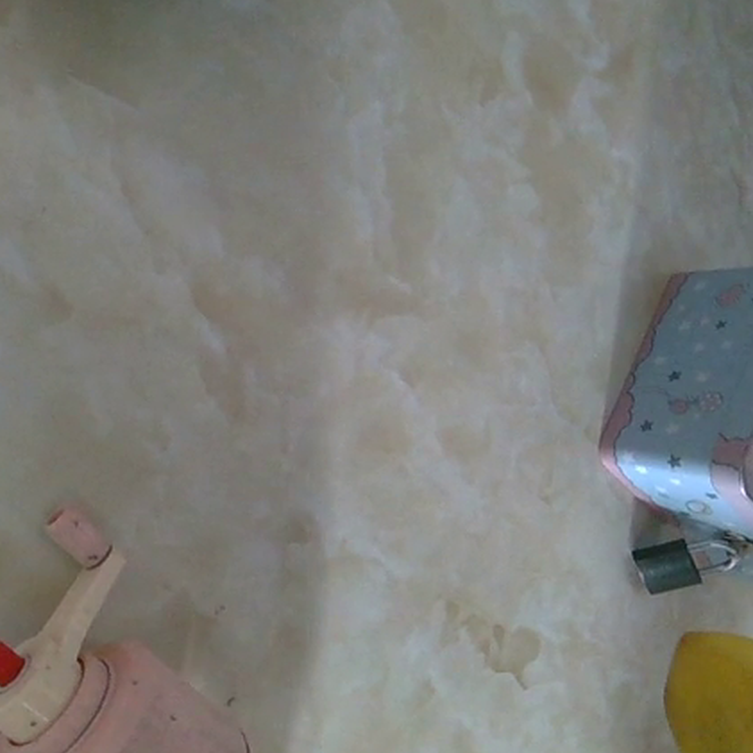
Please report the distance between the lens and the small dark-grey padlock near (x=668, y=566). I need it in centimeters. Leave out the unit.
38.0

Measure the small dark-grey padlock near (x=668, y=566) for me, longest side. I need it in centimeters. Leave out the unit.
5.1

